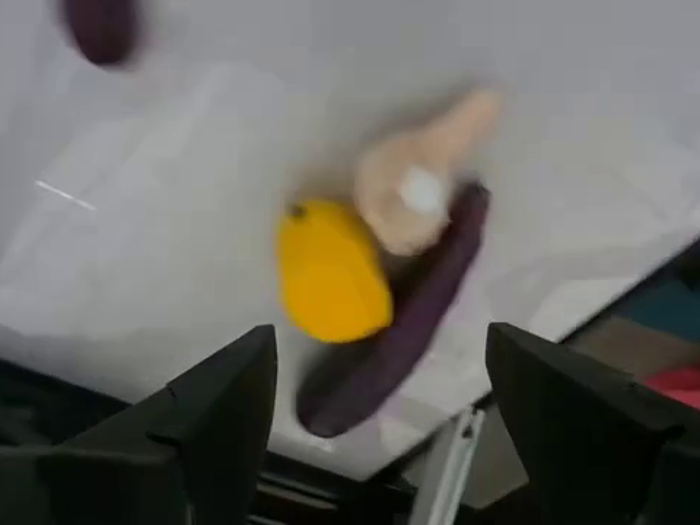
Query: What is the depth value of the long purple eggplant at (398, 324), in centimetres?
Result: 22.0 cm.
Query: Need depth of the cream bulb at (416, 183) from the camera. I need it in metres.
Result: 0.171 m.
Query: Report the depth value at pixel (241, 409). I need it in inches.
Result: 3.1 in.
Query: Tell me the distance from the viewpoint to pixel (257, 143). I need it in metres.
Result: 0.195 m.
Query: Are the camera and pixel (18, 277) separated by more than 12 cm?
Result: Yes.
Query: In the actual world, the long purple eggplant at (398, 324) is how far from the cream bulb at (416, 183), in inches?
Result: 3.0 in.
